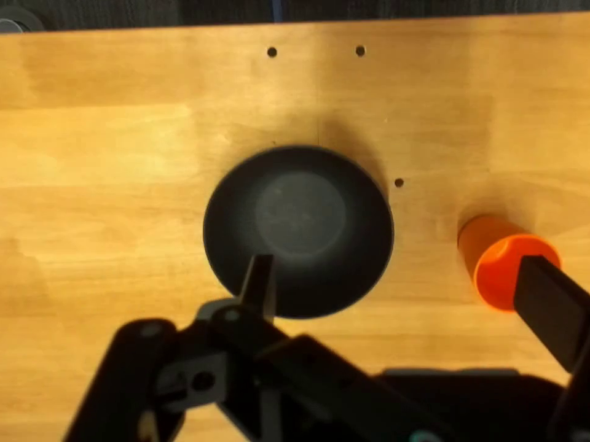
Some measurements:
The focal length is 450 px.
How far does the spot at x=78, y=181 lie from the point of view of this shot? Answer in a sentence.

The depth is 47.7 centimetres.

What distance is the spot at x=313, y=80 from the camera at? Tell me briefly.

42.4 centimetres or so.

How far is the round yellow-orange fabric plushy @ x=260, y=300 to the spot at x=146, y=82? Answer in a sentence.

I can't see the round yellow-orange fabric plushy here.

